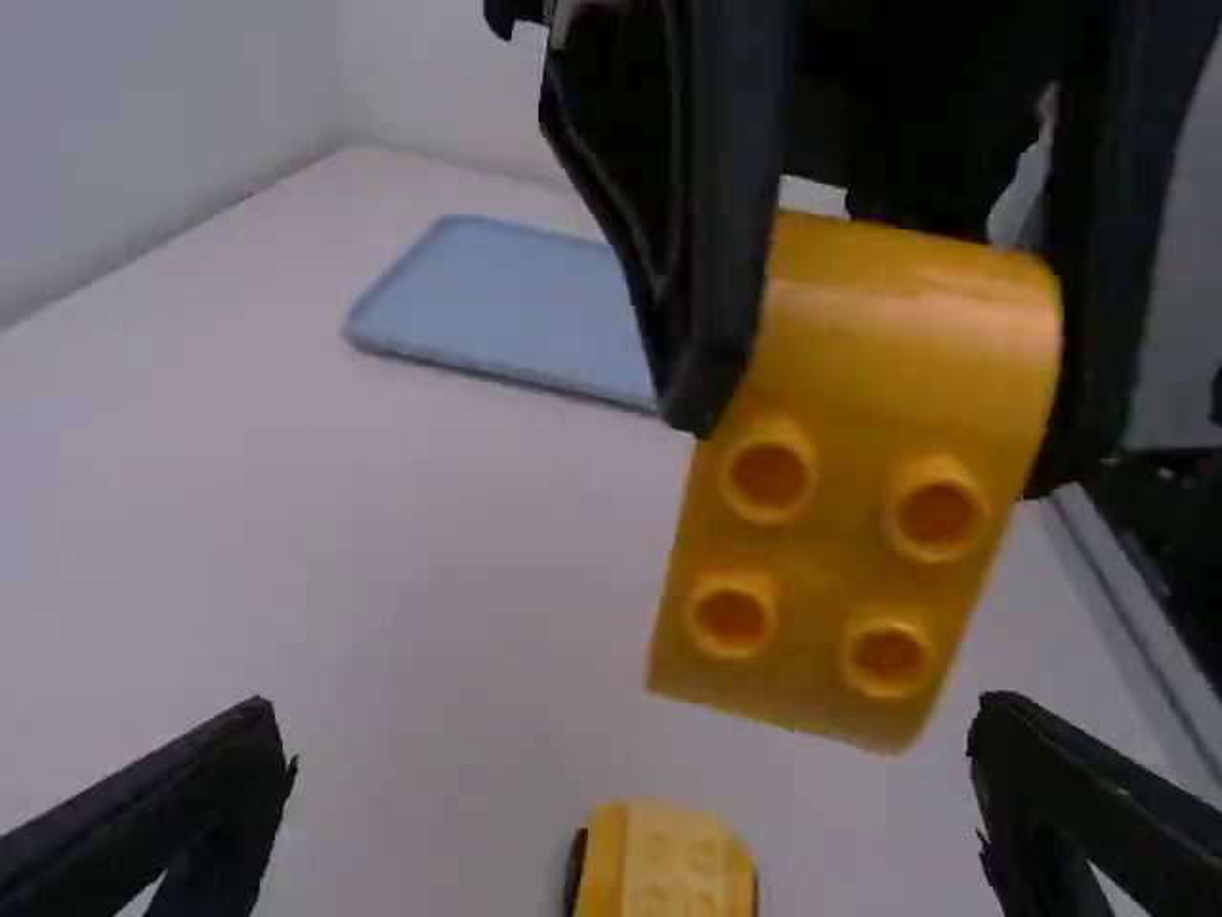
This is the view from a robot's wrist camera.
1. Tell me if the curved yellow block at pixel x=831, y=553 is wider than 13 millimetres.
yes
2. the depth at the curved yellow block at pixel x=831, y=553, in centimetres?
Close to 7.1 centimetres.
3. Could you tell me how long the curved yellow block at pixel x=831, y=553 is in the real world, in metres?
My estimate is 0.053 metres.
